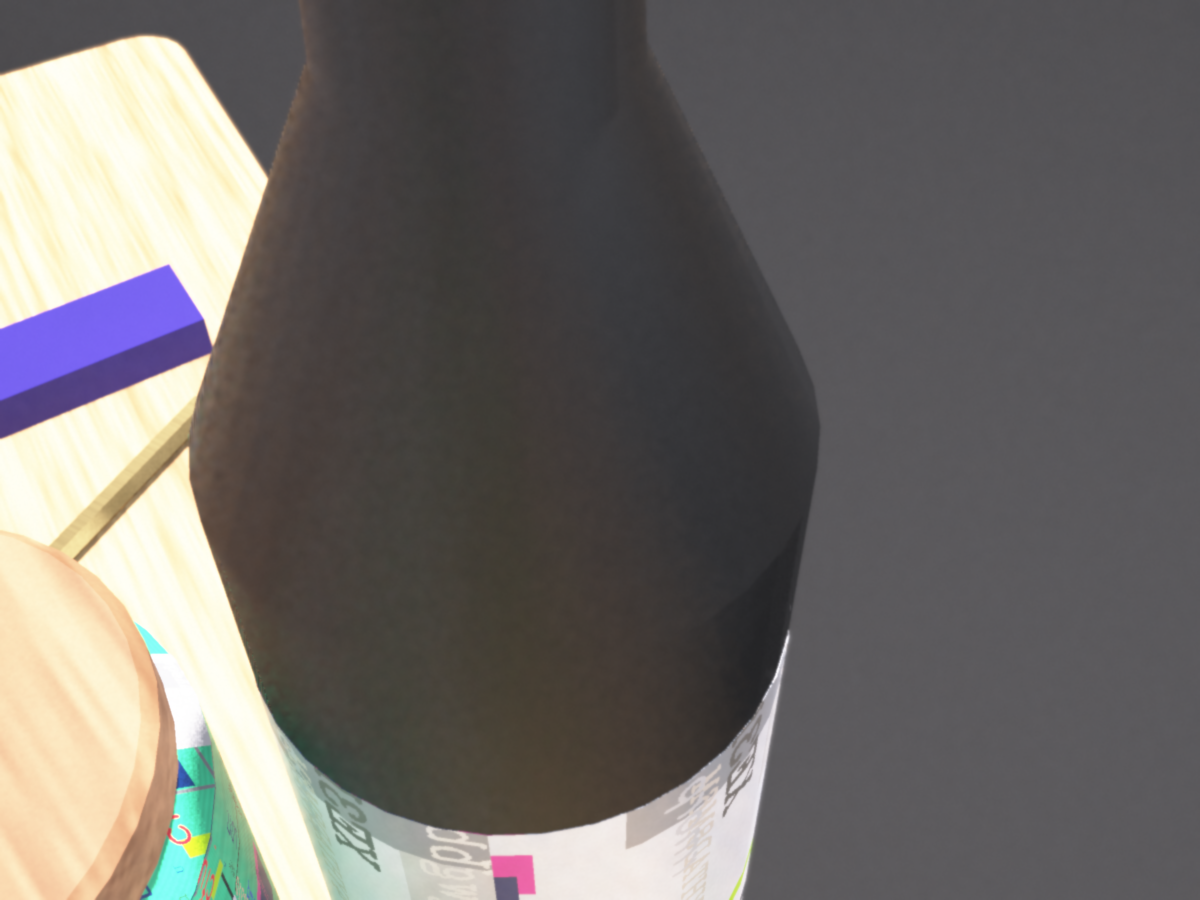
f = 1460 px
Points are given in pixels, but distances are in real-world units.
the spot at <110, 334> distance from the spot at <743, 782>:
0.287 m.
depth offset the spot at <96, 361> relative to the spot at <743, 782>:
0.215 m.
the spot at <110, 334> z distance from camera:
0.427 m.
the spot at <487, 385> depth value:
0.138 m.
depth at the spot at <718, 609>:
0.158 m.
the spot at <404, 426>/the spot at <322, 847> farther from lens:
The spot at <322, 847>.
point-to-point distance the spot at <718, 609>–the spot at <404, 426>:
0.041 m.
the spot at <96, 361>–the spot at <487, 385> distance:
0.313 m.
